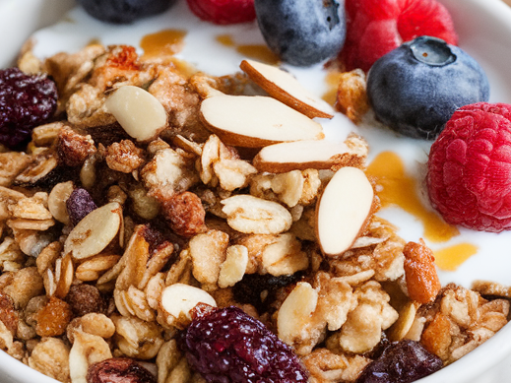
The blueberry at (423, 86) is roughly 2 cm across.
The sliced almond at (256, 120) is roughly 1 cm across.
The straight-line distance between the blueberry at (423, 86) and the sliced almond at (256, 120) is 3 cm.
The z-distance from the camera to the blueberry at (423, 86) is 37 cm.
